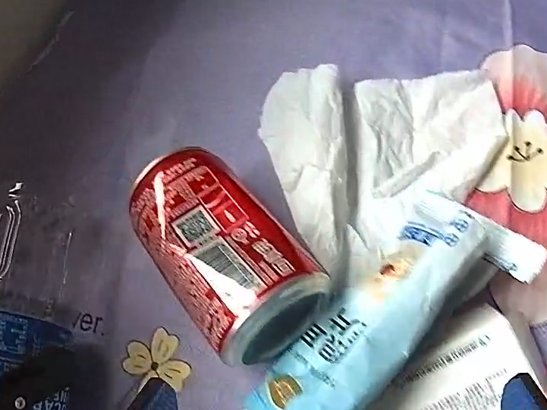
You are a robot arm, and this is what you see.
Prompt: If the photo is cropped starting at the upper edge, would the light blue packet @ x=370, y=330 be removed before the white tissue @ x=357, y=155?
Response: No

Prompt: If you set aside whichever of the light blue packet @ x=370, y=330 and the white tissue is farther from the camera, is the white tissue what remains?
Response: No

Prompt: Adding atmospheric haze in post, where far objects fade toward gray, which of the light blue packet @ x=370, y=330 or the white tissue would fade more toward gray?
Response: The white tissue

